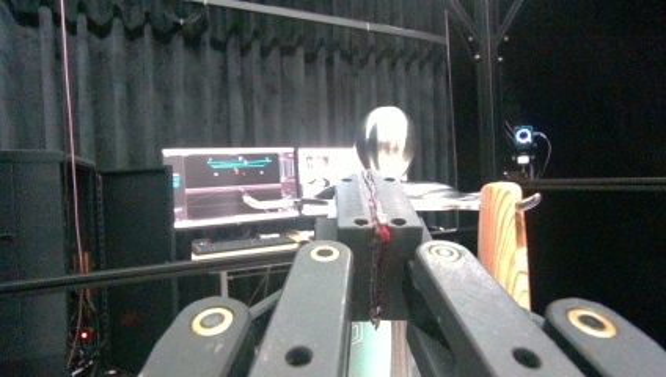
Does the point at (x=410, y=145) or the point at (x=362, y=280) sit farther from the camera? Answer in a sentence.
The point at (x=410, y=145) is further away.
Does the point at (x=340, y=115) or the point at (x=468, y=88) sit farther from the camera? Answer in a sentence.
The point at (x=340, y=115) is further away.
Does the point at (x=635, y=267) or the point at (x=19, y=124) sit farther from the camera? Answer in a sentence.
The point at (x=19, y=124) is further away.
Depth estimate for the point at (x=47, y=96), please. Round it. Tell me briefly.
Somewhere near 1.6 m.
